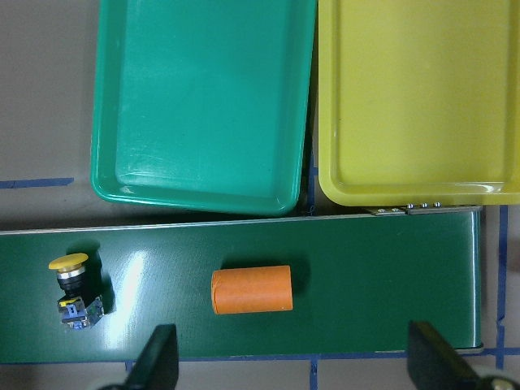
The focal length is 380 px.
tool-frame planar gripper move to the yellow tray @ 418,84: Right: 7 in / up: 6 in.
gripper-frame up/down to the teal tray @ 203,80: Up: 6 in.
jaw tips to the teal tray @ 203,80 forward along the gripper's axis: 13 in.
the yellow-capped button @ 71,262 depth along approach from the jaw tips: 9 in.
L/R of the teal tray @ 203,80 w.r.t. gripper: Left.
the yellow-capped button @ 71,262 left/right from fingers: Left: 8 in.
